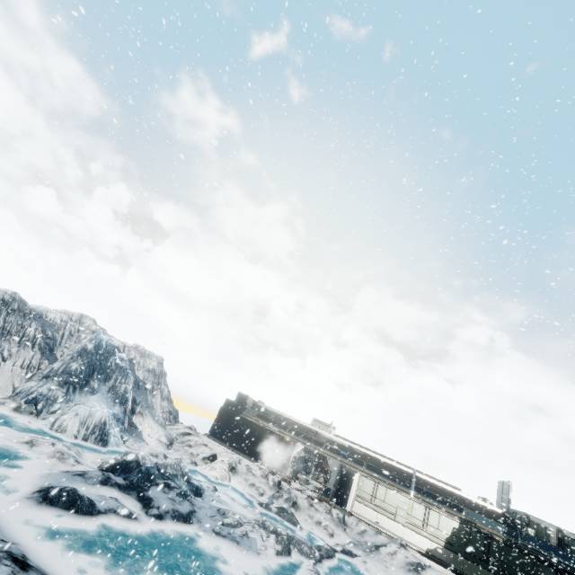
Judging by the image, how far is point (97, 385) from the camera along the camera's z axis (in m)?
19.8

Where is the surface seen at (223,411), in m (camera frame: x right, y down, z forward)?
(-6.43, 12.46, 28.80)

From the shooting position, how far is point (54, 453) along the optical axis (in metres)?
11.8

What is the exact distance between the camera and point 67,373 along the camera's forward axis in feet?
60.5

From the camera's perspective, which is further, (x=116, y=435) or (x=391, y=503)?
(x=391, y=503)

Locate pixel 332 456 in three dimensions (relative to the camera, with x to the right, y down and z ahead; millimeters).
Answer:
(3832, 14303, 24281)

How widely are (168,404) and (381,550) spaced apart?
19.5m

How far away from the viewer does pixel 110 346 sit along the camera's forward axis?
23203 mm

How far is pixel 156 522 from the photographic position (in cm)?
1050

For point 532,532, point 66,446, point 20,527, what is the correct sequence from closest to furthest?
point 20,527 < point 66,446 < point 532,532

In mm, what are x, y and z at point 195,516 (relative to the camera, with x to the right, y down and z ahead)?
(-3866, 9600, 12070)

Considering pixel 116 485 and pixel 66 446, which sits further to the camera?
pixel 66 446

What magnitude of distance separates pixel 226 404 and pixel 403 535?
18070 mm

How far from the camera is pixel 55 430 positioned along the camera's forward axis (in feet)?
47.4

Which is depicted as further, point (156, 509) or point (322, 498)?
point (322, 498)

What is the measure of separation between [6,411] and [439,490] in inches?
1142

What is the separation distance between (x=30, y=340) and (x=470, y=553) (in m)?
32.2

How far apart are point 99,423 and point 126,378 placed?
6.65 m

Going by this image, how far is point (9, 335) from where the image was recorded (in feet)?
59.5

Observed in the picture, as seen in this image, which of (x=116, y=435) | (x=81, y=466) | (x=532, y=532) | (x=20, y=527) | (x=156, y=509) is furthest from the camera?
(x=532, y=532)

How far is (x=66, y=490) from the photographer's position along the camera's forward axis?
9.12m

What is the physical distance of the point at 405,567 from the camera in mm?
16312

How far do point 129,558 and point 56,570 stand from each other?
8.00 feet
